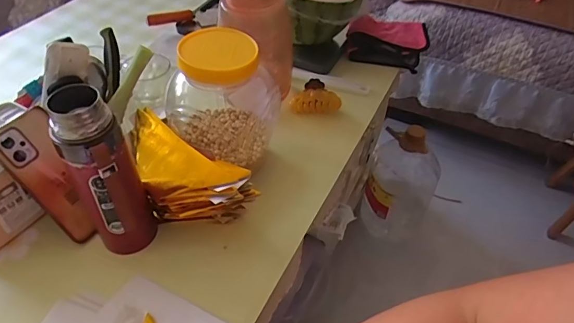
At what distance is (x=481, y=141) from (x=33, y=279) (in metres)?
1.30

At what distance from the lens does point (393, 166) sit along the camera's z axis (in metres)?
1.16

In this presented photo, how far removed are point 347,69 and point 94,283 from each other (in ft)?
1.92

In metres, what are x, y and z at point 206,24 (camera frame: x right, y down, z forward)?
(-0.170, -0.292, 0.886)

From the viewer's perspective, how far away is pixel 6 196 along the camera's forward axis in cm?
49.4

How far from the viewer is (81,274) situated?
0.49 metres

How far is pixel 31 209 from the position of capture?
53.1 centimetres

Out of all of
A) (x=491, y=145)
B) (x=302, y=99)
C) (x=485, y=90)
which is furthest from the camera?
(x=491, y=145)

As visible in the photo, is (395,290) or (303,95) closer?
(303,95)

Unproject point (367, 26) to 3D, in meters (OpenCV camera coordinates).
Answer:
(0.157, -0.264, 0.818)

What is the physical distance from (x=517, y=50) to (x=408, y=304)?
94.8 centimetres

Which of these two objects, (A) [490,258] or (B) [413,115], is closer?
(A) [490,258]

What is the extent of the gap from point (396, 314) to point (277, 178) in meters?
0.27

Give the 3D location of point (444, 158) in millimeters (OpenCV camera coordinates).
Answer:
(518, -10, 1372)

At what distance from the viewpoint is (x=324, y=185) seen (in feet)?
2.01

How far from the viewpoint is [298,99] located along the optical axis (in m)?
0.70

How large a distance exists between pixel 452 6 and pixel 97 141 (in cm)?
103.9

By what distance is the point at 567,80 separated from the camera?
42.13 inches

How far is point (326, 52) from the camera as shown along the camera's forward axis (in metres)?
0.82

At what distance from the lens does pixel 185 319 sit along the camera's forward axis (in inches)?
18.10

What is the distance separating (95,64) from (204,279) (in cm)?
33.4

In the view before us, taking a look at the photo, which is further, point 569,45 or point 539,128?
point 539,128

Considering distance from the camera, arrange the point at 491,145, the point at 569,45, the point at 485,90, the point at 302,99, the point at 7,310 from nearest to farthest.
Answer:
the point at 7,310, the point at 302,99, the point at 569,45, the point at 485,90, the point at 491,145
